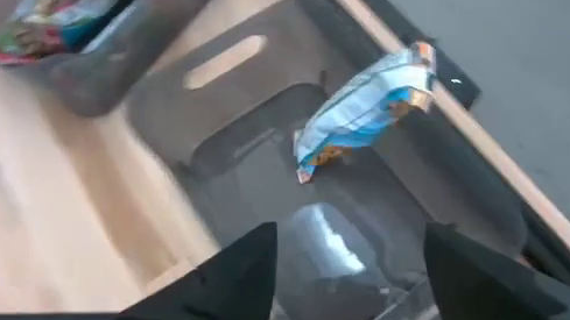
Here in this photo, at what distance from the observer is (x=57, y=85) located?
0.279 m

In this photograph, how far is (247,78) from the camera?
0.269m

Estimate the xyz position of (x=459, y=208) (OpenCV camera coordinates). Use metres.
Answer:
(0.120, 0.034, 0.250)

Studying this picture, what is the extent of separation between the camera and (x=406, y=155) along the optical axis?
0.273 meters

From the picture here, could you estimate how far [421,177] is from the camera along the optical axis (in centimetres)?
26.8

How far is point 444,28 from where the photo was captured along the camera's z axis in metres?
1.324

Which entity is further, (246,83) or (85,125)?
(85,125)

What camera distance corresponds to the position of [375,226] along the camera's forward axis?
10.39 inches

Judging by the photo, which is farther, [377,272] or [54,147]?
[54,147]

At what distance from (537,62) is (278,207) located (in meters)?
1.372

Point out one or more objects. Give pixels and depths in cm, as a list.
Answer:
- bar (367,107): 20.9 cm
- grey bin (468,212): 24.3 cm

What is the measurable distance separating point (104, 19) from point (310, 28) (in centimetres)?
16.9

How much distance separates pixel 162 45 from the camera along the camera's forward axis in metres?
0.322

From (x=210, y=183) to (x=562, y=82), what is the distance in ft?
4.594

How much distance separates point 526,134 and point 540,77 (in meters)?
0.237

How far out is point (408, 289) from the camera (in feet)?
0.810

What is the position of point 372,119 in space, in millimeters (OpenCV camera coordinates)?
(50, -23, 213)

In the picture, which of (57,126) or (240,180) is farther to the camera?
(57,126)
